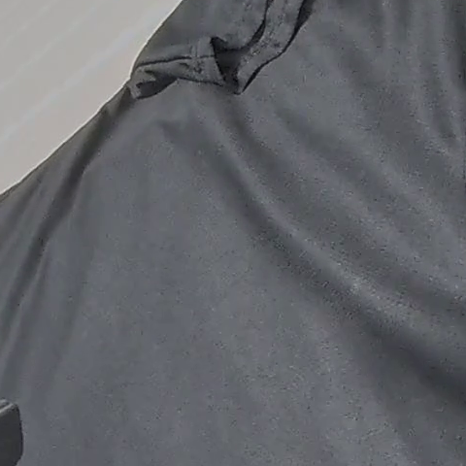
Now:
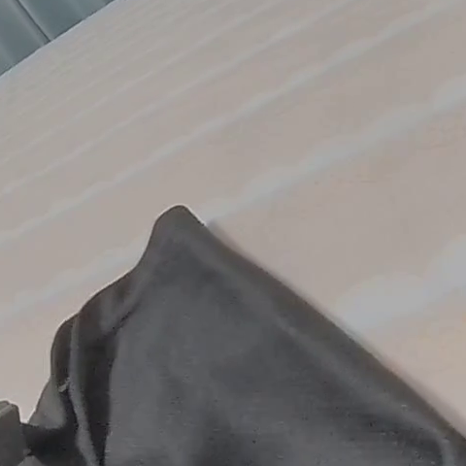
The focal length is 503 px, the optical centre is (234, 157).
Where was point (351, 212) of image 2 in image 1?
out of view
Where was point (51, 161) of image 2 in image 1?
out of view
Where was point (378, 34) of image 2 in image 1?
out of view
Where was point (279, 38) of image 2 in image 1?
out of view
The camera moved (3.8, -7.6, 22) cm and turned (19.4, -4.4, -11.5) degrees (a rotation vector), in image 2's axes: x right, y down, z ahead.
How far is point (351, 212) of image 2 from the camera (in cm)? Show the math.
In image 1: out of view, so can't triangulate
Estimated depth ≈ 16.6 cm
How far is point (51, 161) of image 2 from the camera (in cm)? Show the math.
In image 1: out of view, so can't triangulate
Estimated depth ≈ 38.6 cm
